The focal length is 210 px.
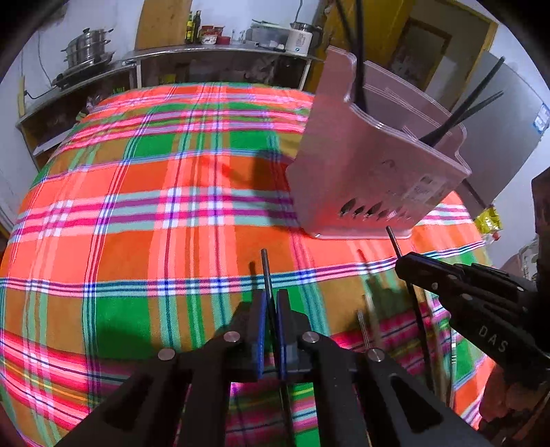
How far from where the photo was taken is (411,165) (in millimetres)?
117

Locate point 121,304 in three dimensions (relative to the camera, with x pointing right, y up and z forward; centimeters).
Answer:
(-10.1, -4.3, 11.1)

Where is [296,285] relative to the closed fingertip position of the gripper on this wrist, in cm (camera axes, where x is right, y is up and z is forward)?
(1.7, 0.2, 2.1)

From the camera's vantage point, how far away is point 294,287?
0.492 ft

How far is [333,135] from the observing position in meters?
0.13

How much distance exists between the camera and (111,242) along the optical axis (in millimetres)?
129

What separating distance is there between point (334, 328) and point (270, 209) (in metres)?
0.11

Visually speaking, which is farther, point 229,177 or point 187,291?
point 229,177

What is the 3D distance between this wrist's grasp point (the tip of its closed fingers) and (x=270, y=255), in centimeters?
3.6

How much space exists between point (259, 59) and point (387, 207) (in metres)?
1.58

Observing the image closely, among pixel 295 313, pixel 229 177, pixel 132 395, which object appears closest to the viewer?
pixel 132 395

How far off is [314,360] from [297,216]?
135mm

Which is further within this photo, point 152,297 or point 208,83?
point 208,83

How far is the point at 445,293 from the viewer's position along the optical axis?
0.322 ft

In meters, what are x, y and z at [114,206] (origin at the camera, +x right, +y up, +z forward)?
(-0.138, 0.030, 0.145)

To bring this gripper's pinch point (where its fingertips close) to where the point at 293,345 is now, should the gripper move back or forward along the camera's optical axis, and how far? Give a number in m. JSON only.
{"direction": "back", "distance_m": 0.056}

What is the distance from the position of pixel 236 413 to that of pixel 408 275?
151 mm

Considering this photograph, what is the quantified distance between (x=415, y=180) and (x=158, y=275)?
0.656ft

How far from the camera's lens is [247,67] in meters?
1.12

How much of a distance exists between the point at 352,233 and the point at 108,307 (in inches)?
8.22

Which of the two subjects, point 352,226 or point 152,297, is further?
point 352,226

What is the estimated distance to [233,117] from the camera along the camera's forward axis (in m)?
0.24

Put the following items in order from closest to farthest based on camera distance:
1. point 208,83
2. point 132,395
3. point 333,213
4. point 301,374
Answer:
point 132,395, point 301,374, point 333,213, point 208,83

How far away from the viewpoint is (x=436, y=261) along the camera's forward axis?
0.12 metres

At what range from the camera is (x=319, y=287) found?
0.15 meters

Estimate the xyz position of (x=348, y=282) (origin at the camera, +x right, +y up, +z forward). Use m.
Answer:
(0.061, -0.034, 0.162)

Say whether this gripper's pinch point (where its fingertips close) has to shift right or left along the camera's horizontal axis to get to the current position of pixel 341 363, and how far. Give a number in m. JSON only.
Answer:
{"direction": "right", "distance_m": 0.024}
